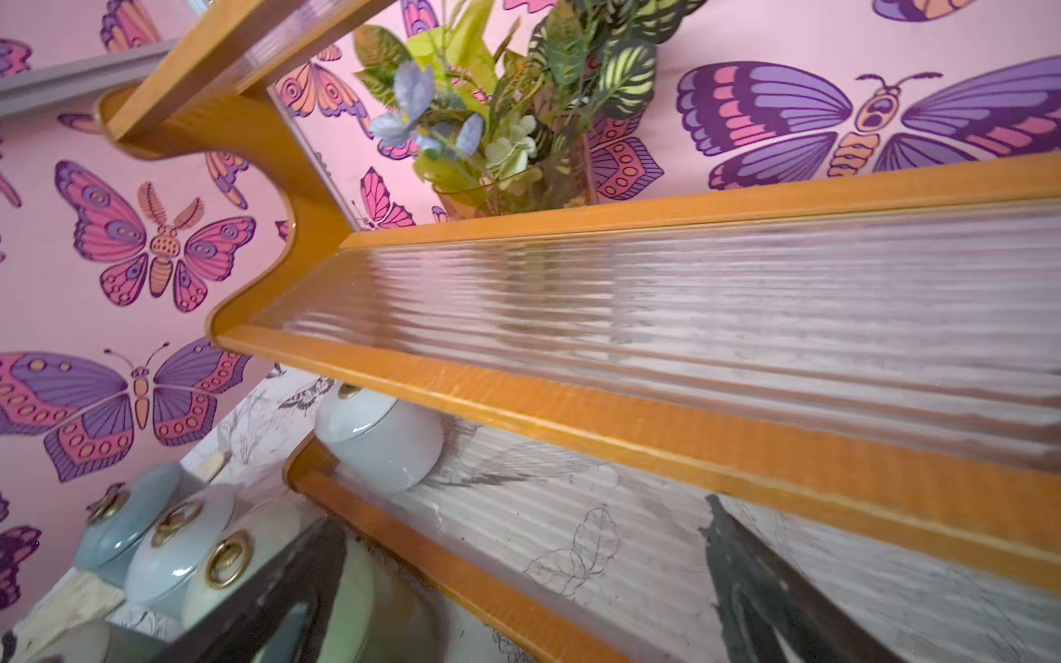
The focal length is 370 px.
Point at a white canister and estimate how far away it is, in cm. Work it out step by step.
Location: (381, 433)
Edge pixels: (315, 422), (435, 461)
Size in the image = sqrt((435 - 315)^2 + (461 - 422)^2) = 126 px
Physical size ≈ 9.5 cm
Distance from the camera = focal length * physical size / size in the image = 370 * 9.5 / 126 = 27.9 cm
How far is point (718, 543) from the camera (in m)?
0.090
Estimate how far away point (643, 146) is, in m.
0.471
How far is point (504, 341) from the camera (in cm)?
17.7
